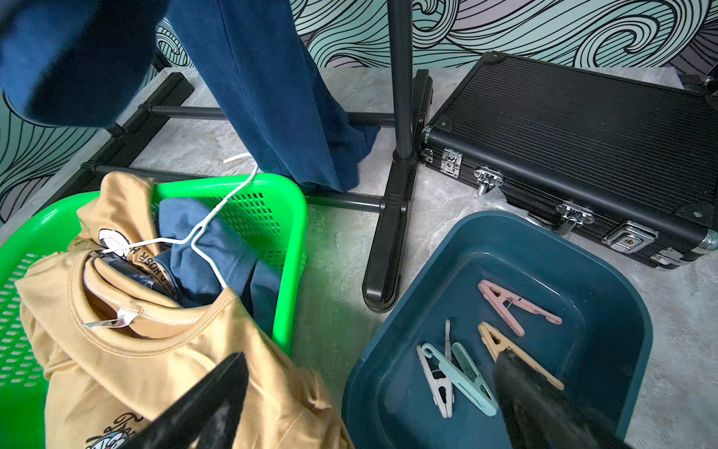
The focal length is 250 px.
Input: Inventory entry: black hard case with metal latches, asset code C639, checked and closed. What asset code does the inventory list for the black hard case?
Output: The black hard case is listed with the asset code C639.
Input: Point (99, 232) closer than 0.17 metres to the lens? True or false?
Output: false
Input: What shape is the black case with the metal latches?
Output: Rectangular and box-like
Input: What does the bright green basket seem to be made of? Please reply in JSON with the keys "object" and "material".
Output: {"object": "green basket", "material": "plastic"}
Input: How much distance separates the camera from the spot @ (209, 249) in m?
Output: 0.264 metres
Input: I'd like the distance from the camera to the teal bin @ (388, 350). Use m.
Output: 0.248 metres
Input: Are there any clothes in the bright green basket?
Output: Yes, there are clothes in the green basket.
